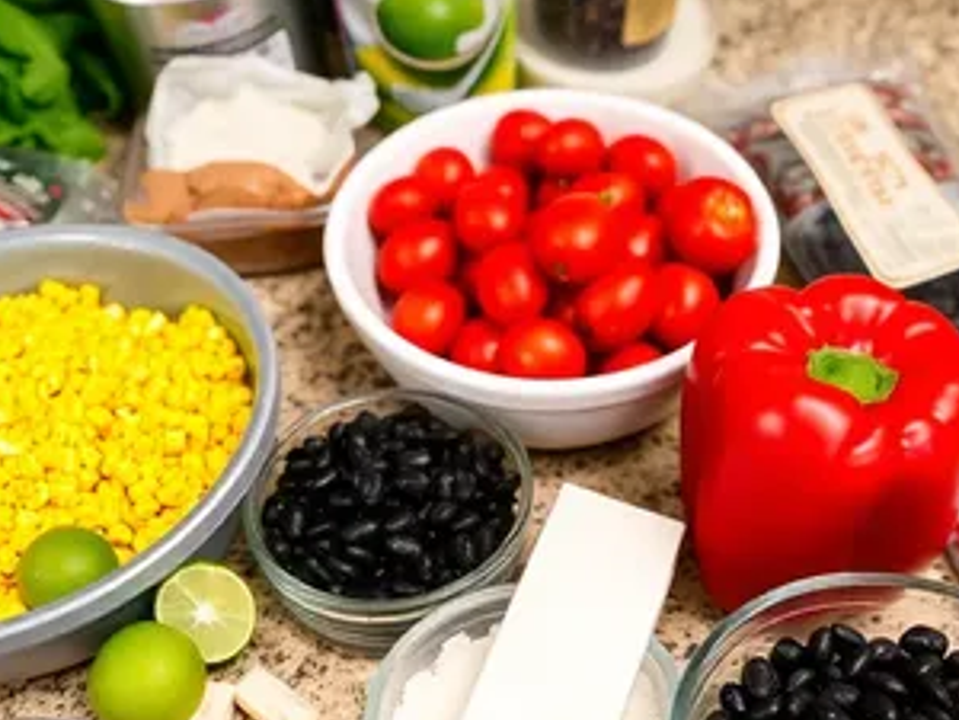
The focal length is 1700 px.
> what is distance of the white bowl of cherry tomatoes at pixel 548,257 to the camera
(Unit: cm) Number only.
63.3
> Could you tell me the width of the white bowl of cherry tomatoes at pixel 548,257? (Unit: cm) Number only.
17.1
